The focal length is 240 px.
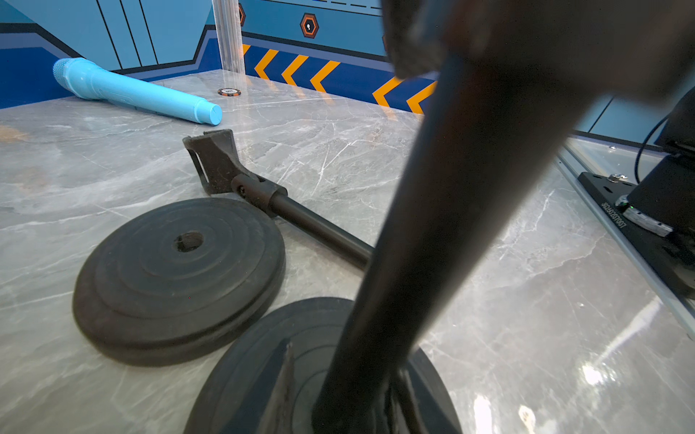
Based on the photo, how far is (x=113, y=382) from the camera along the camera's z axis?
0.111m

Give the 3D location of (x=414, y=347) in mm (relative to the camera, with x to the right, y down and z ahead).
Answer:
(17, 29, 56)

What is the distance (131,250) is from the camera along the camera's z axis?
0.458 feet

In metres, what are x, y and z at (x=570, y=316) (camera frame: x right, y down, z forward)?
(0.159, 0.067, 0.167)

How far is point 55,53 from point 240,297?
1.667 feet

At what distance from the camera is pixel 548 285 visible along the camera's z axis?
0.612 feet

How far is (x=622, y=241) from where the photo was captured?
24.2 centimetres

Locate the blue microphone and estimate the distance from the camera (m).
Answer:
(131,93), 0.327 m

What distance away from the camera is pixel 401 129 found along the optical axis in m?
0.416

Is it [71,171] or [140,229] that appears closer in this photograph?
[140,229]

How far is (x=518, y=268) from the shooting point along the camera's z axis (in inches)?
7.72

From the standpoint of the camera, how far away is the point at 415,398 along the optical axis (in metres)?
0.066

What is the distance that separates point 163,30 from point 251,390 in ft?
2.196

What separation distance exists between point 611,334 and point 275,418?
220mm

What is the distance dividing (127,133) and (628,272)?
0.525m

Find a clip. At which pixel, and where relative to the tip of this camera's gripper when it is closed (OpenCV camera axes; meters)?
(219, 161), offset (-0.098, -0.089, 0.103)

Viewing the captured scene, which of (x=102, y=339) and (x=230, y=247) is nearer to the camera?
(x=102, y=339)

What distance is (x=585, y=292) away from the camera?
18.5cm
